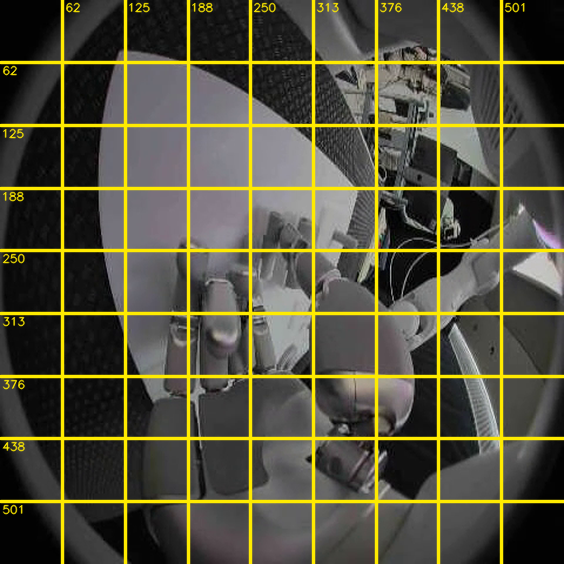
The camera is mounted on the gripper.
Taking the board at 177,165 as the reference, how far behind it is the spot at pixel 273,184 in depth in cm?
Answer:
5.9
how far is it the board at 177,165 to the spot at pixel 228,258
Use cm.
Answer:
6.9
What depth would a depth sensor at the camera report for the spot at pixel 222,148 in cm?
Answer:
8.6
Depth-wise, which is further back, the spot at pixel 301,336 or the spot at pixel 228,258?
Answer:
spot at pixel 301,336
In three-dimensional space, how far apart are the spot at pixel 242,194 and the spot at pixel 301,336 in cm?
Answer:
29.7
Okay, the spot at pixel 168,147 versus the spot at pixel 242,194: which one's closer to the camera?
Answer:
spot at pixel 168,147
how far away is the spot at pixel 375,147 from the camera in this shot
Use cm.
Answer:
91.6
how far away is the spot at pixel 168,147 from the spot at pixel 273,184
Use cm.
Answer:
8.8
